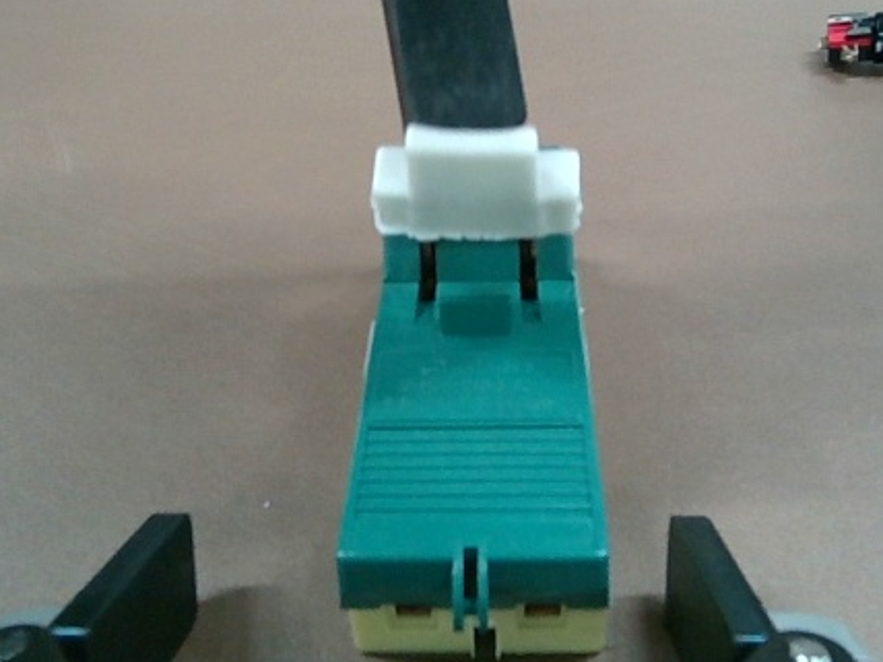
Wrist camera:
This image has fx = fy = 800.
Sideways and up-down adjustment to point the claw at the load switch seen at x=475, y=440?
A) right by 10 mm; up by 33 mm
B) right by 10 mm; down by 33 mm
A
